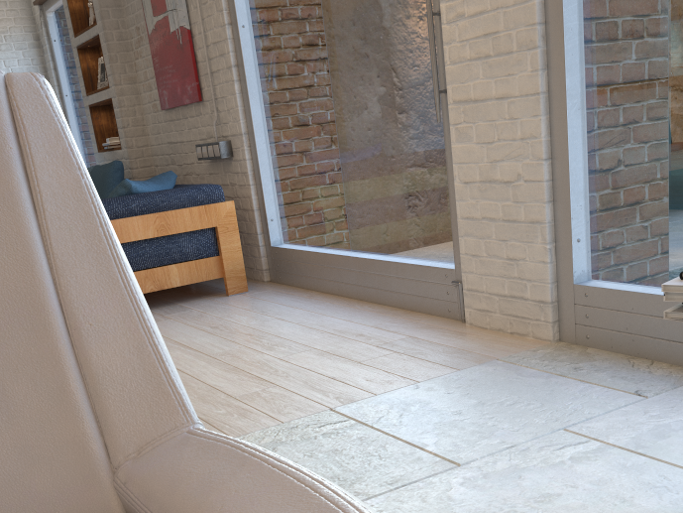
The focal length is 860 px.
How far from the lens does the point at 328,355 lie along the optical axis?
348 centimetres

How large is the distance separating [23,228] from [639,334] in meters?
2.27

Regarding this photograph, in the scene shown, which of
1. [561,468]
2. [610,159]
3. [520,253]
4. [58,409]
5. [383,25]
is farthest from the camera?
[383,25]

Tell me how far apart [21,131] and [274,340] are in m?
2.70

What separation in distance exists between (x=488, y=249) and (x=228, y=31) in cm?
247

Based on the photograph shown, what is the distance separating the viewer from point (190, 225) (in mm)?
5008

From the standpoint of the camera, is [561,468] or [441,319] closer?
[561,468]

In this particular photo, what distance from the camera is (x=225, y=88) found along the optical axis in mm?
5422

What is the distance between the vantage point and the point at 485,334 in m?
3.50

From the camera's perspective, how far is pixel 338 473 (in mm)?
2229

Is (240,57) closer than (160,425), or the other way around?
(160,425)

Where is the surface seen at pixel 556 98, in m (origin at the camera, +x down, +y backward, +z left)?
(-0.53, -3.11, -0.74)

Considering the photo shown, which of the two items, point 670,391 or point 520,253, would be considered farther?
point 520,253

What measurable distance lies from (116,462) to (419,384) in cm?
191

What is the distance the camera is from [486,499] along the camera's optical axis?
6.43 feet

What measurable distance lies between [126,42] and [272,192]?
2143 mm

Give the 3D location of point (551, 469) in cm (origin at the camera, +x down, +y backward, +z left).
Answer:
(52, -208, -52)

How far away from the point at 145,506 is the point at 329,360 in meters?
2.36

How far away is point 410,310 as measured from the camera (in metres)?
4.12

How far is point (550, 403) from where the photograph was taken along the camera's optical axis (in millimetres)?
2576

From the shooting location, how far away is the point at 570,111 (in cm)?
308

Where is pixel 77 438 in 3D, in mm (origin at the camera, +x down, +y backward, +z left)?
(237, -1122, 348)

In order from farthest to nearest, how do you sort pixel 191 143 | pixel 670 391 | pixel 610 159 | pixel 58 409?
pixel 191 143, pixel 610 159, pixel 670 391, pixel 58 409
